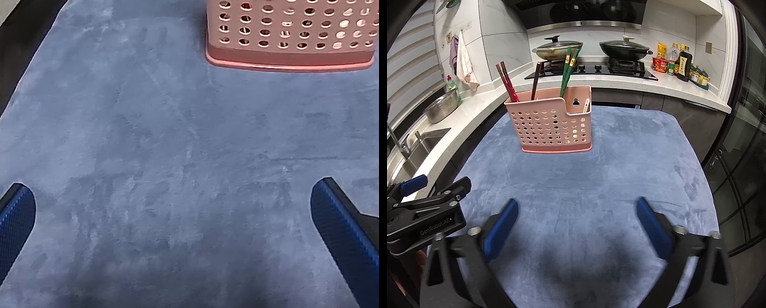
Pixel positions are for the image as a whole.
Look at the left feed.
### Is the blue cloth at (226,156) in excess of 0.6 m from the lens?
nope

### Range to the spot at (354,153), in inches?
Depth: 11.1 in.

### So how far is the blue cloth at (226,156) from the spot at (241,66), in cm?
approx 10.1 cm

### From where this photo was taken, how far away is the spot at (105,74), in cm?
Its depth is about 34.2 cm.

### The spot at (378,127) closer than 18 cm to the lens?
nope

